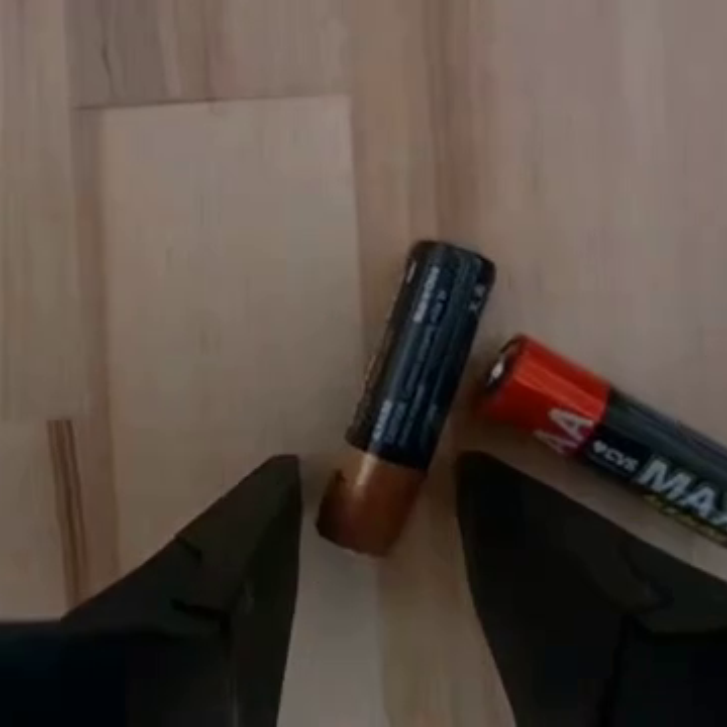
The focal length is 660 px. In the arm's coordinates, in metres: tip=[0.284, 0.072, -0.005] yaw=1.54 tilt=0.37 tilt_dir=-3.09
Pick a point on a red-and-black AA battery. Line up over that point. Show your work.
Red-and-black AA battery: pixel (693, 477)
Spot straight below the gripper: (383, 483)
Offset right in the image ≈ 0.045 m
Offset up in the image ≈ 0.002 m
Image right, in the arm's axes = (cos(yaw), sin(yaw)) = (cos(1.54), sin(1.54)) = (0.031, 1.000)
Image up, in the arm's axes = (-sin(yaw), cos(yaw)) = (-1.000, 0.031)
Move = offset right · image right + offset up · image up = 0.045 · (0.031, 1.000) + 0.002 · (-1.000, 0.031) = (-0.001, 0.045) m
New position = tip + move = (0.284, 0.072) + (-0.001, 0.045) = (0.283, 0.117) m
Distance to move = √((-0.001)² + 0.045²) = 0.045 m
Lined up to begin with (within 0.02 m)? 0.045 ≥ 0.02, so no
